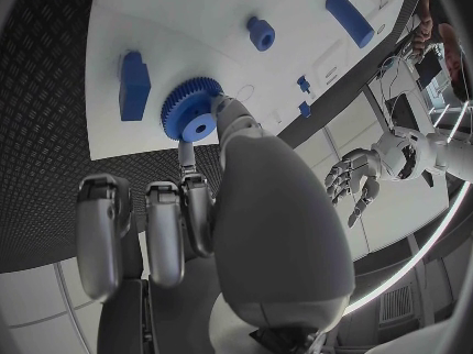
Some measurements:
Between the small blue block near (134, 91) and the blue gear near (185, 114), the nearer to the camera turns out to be the small blue block.
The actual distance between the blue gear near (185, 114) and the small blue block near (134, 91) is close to 0.056m.
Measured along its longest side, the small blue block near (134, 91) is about 0.033m.
